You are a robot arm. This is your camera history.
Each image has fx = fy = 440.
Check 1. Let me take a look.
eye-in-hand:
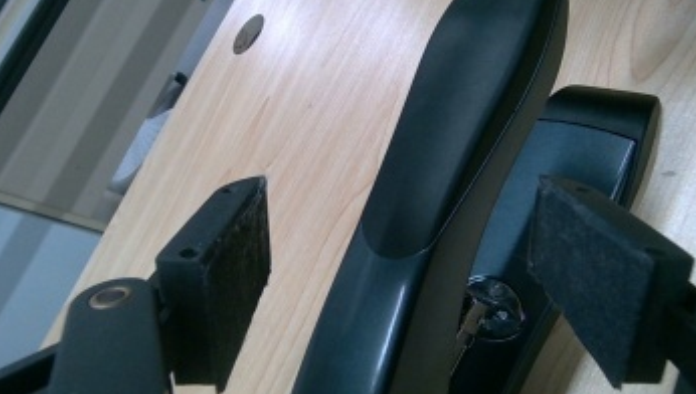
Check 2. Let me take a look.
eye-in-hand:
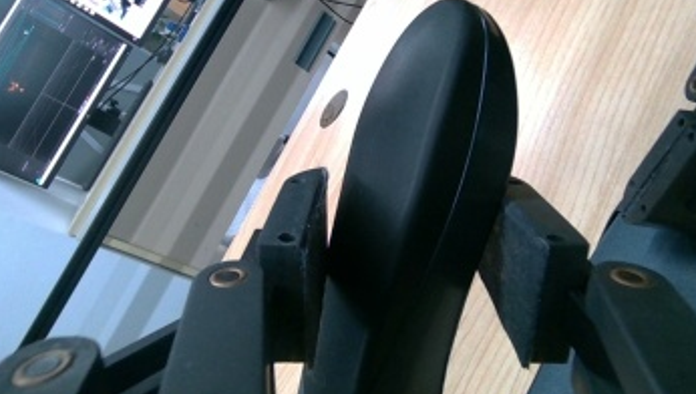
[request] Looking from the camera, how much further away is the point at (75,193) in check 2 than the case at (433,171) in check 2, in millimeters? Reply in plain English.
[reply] 1679 millimeters behind.
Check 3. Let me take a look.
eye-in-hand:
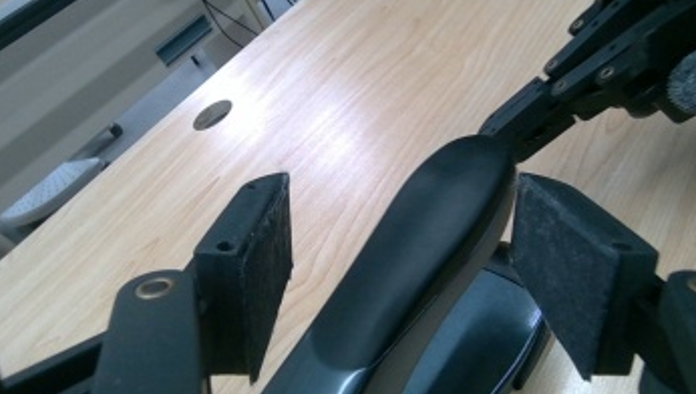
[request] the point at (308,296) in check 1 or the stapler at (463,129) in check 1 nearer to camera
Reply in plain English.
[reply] The stapler at (463,129) in check 1 is closer to the camera.
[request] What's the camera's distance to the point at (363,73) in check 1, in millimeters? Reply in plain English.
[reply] The camera is 309 millimeters from the point at (363,73) in check 1.
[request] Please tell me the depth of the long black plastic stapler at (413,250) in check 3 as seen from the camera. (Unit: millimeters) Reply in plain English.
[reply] Estimated at 138 millimeters.
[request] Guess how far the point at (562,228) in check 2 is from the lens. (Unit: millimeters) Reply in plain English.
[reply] Somewhere near 77 millimeters.
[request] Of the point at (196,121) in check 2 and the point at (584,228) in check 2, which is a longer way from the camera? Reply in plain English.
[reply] I think the point at (196,121) in check 2.
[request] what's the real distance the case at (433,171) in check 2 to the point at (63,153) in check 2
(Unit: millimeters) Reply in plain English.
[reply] Approximately 1867 millimeters.
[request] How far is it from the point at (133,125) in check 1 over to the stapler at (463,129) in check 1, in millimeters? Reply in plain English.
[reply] It's about 1507 millimeters.
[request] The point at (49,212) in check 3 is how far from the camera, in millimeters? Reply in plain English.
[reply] About 1724 millimeters from the camera.
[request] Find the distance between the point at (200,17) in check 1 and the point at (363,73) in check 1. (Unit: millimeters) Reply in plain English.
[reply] Around 1362 millimeters.
